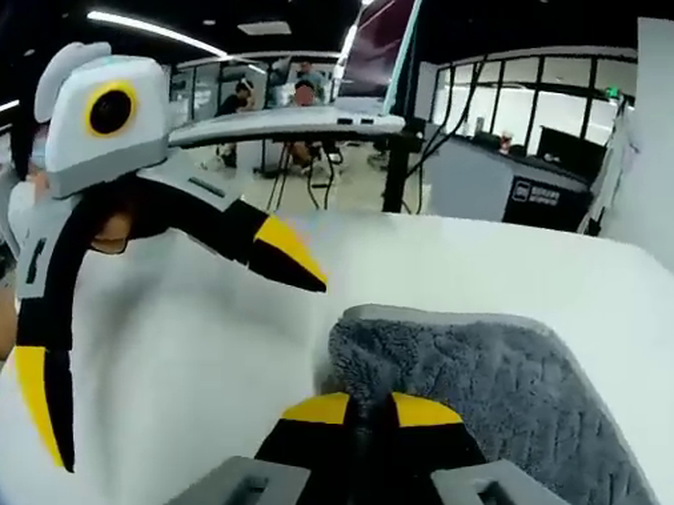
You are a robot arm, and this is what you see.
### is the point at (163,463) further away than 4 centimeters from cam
Yep.

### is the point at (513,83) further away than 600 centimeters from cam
Nope.

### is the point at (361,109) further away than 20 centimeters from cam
Yep.

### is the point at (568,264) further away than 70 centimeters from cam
Nope.

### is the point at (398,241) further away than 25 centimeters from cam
Yep.

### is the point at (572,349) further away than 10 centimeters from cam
Yep.

